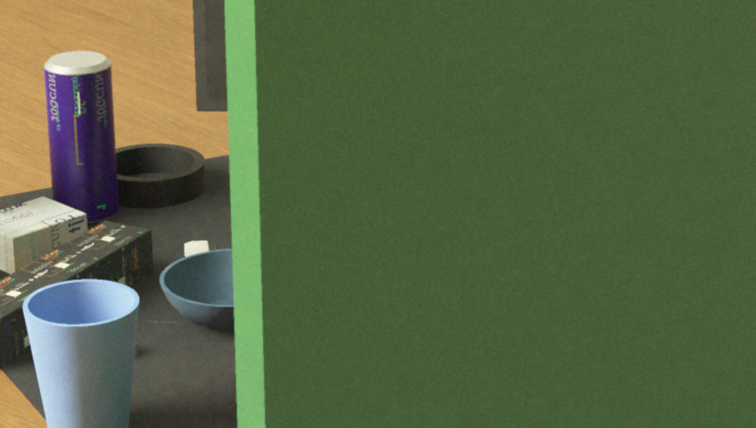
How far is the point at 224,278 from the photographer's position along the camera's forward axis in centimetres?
152.1

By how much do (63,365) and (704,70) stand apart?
470mm

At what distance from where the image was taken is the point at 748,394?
1130 millimetres

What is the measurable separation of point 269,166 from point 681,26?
256 mm

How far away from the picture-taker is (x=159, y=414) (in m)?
1.35

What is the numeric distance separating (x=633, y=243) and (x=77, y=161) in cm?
71.4

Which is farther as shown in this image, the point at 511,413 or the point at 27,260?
the point at 27,260

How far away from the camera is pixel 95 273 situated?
149.7 centimetres

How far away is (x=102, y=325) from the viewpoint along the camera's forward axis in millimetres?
1268

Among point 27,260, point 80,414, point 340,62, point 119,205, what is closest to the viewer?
point 340,62

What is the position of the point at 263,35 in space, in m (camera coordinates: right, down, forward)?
(-0.046, -0.072, 0.829)

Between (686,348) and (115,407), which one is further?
(115,407)

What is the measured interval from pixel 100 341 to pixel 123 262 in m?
0.26

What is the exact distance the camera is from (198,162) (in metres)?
1.73

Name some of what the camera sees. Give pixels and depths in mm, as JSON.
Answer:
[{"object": "can", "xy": [82, 134], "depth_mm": 1626}]

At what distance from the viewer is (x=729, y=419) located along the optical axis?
44.26 inches

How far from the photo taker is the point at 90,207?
5.412 feet

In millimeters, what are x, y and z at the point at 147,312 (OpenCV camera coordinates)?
(-169, 72, 1500)
